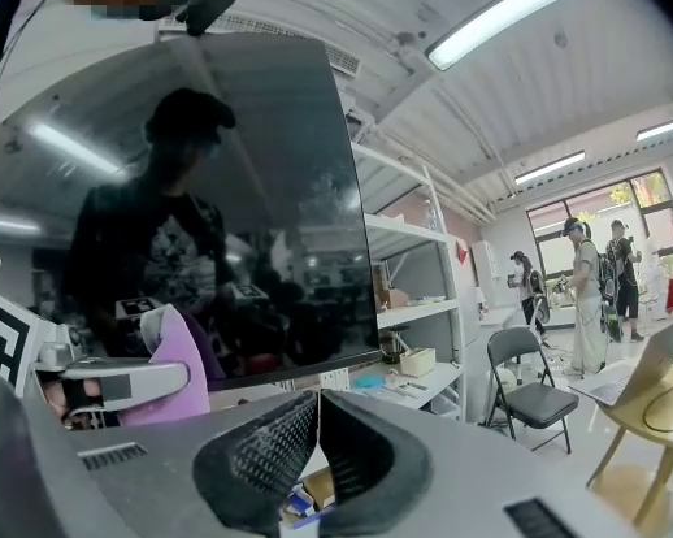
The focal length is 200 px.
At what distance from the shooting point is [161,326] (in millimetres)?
137

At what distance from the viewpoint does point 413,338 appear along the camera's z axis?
4.883 ft

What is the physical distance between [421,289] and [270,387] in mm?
1291

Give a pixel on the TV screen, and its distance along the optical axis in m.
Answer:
(264, 191), 0.223 m

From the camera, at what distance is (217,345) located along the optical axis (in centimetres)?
17.4

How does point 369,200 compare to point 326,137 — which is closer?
point 326,137

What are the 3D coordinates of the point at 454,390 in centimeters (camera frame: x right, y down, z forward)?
(88.2, 85.5, 116.0)

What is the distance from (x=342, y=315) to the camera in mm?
236

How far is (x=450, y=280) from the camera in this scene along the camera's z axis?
129.7cm

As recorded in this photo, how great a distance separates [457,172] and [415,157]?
4.786 feet

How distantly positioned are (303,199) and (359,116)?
1768mm

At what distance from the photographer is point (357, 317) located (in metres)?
0.24

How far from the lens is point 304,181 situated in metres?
0.25

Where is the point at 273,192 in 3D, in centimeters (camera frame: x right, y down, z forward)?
(-7.5, -9.5, 22.7)

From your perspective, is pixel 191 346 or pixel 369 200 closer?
pixel 191 346

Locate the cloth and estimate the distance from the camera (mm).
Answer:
(192, 377), 132 mm

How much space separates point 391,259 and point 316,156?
4.967ft

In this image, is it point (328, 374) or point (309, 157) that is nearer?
point (309, 157)

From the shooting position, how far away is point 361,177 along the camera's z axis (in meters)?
1.23
